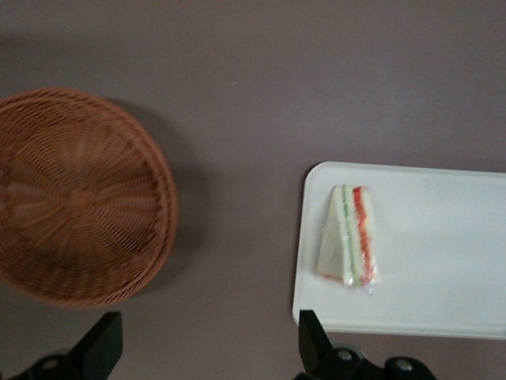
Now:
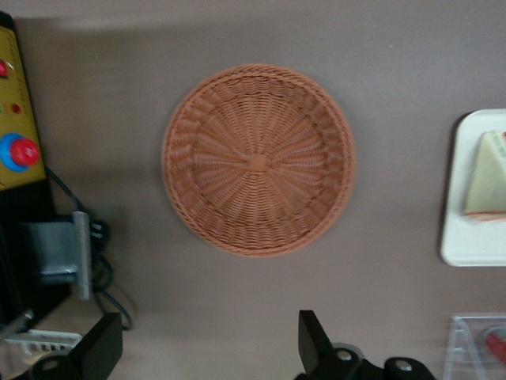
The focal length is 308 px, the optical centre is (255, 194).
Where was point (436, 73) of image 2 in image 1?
[283, 117]
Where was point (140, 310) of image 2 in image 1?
out of view
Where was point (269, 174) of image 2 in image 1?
[94, 212]
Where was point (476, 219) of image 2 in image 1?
[329, 279]
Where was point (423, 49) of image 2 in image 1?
[269, 90]
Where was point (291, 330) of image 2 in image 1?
out of view
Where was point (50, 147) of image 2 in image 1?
out of view
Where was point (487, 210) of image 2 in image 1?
[335, 272]
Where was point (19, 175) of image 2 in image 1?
out of view
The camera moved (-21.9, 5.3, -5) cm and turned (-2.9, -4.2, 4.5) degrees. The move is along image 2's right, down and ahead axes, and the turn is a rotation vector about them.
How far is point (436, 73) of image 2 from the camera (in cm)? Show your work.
In image 1: (283, 117)
Lens distortion: small
With the camera's turn undone = (283, 117) rotated by (2.9, 4.2, -4.5) degrees = (300, 97)
Shift in x = 300 − 436 = -136 px
Pixels from centre = 300 − 255 = 45 px
Depth = (focal length × move right − pixels from centre × move ahead) / shift = (308 × (-21.9) − 45 × (-5)) / (-136) = (-6745.2 − (-225)) / (-136) = -6520.2 / (-136) = 47.9 cm
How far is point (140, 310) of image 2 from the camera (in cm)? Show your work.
In image 1: out of view, so can't triangulate
Depth ≈ 59.2 cm
